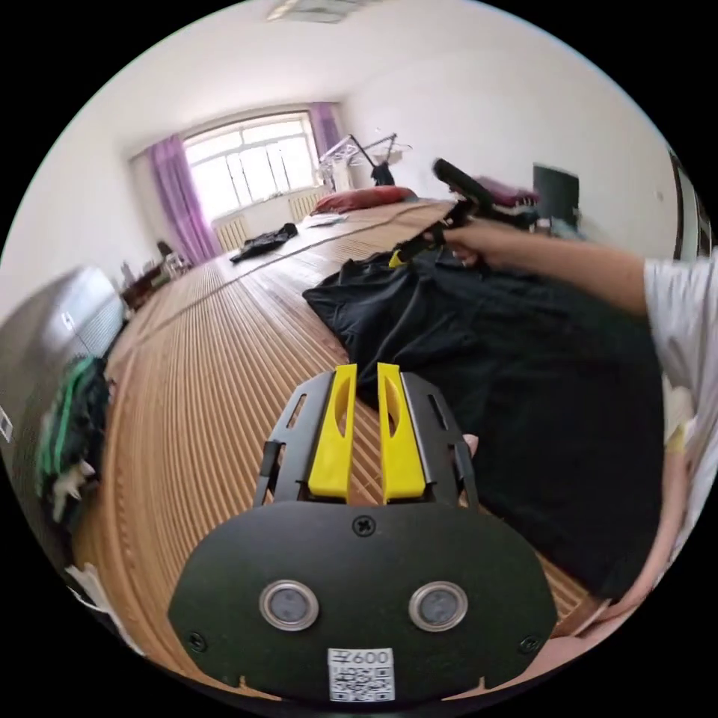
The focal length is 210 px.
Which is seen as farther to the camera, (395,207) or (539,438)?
(395,207)

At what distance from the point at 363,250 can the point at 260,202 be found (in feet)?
16.368

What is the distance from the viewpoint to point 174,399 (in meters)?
0.358

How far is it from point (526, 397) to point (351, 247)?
0.822 metres

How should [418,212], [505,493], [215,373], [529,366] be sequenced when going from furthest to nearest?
[418,212] → [215,373] → [529,366] → [505,493]

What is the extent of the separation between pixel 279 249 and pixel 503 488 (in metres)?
1.327

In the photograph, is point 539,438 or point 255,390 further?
point 255,390

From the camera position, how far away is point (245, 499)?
0.719 feet

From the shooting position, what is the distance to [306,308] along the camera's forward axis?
1.689ft

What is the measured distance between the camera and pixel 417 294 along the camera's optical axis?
0.465m

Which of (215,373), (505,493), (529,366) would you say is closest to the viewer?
(505,493)

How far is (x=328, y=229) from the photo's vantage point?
1178 millimetres

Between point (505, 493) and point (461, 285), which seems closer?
point (505, 493)

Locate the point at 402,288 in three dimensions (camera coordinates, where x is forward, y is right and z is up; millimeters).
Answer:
(483, 94, 189)

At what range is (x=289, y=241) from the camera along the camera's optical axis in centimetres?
116.4

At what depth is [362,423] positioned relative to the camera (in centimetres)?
27.9

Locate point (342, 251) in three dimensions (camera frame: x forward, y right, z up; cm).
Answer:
(78.3, -8.4, 46.7)

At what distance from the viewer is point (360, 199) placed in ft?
4.760

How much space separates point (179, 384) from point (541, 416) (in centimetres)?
70.4

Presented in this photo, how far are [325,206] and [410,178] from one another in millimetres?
3158

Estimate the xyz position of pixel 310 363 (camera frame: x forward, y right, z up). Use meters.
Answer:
(0.381, -0.097, 0.007)

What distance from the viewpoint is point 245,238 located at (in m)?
3.794

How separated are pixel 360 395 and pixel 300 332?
0.227 metres
